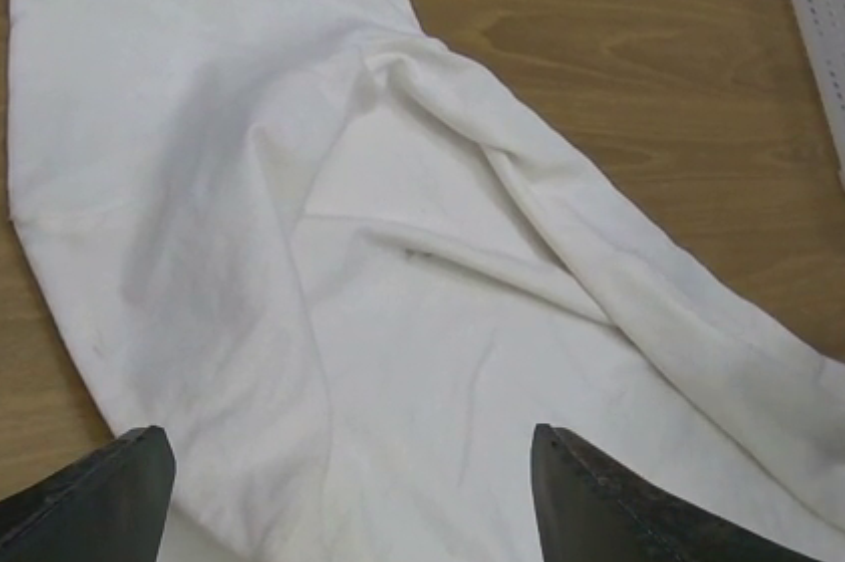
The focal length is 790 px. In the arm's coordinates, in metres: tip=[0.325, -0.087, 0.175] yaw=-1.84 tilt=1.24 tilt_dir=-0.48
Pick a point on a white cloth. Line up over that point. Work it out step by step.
White cloth: pixel (320, 253)
Going straight down, the gripper lands at: (134, 509)
Error right in the picture ≈ 0.068 m
Error up in the picture ≈ 0.110 m
Picture right, in the arm's axes = (cos(yaw), sin(yaw)) = (cos(-1.84), sin(-1.84)) = (-0.266, -0.964)
Picture up, in the arm's axes = (-sin(yaw), cos(yaw)) = (0.964, -0.266)
Move = error right × picture right + error up × picture up = 0.068 × (-0.266, -0.964) + 0.110 × (0.964, -0.266) = (0.088, -0.095) m
New position = tip + move = (0.325, -0.087) + (0.088, -0.095) = (0.413, -0.182) m
Distance to move = √(0.088² + (-0.095)²) = 0.129 m
Lined up before moving (within 0.02 m)? 0.129 ≥ 0.02, so no
